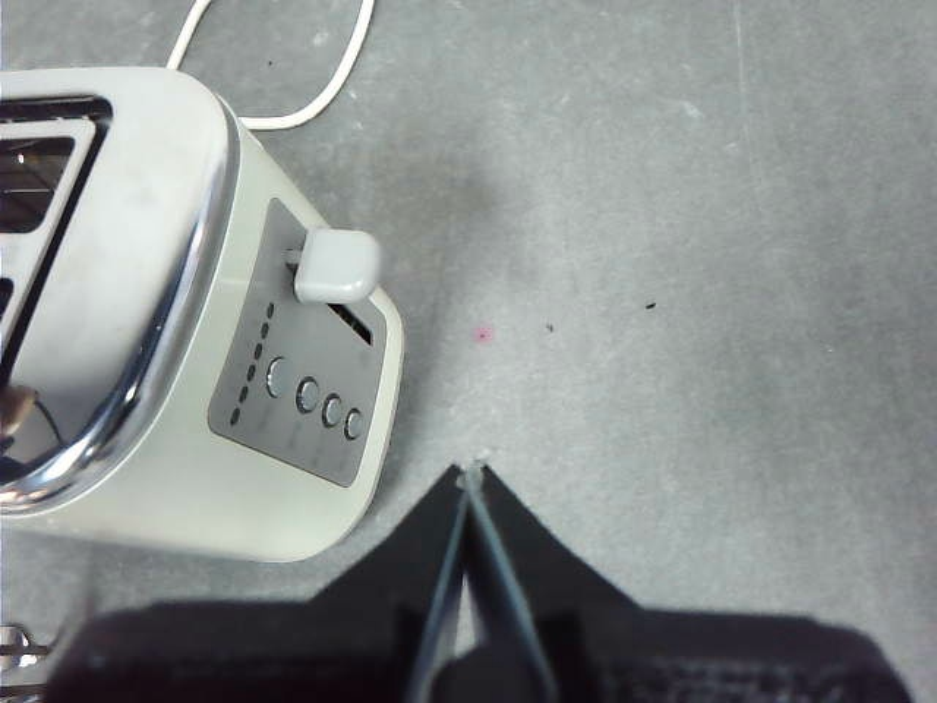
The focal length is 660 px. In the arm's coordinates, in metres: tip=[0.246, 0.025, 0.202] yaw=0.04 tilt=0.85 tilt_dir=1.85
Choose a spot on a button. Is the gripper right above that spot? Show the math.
Button: pixel (337, 265)
Spot straight below the gripper: (584, 582)
Gap right in the picture ~ -0.066 m
Gap up in the picture ~ 0.093 m
Picture right, in the arm's axes = (cos(yaw), sin(yaw)) = (cos(0.04), sin(0.04)) = (0.999, 0.040)
Picture up, in the arm's axes = (-sin(yaw), cos(yaw)) = (-0.040, 0.999)
Move = gap right * picture right + gap up * picture up = -0.066 * (0.999, 0.040) + 0.093 * (-0.040, 0.999) = (-0.070, 0.090) m
New position = tip + move = (0.246, 0.025) + (-0.070, 0.090) = (0.176, 0.115) m
Distance to move = sqrt((-0.070)**2 + 0.090**2) = 0.114 m
Lined up (within 0.02 m)? 0.114 >= 0.02, so no
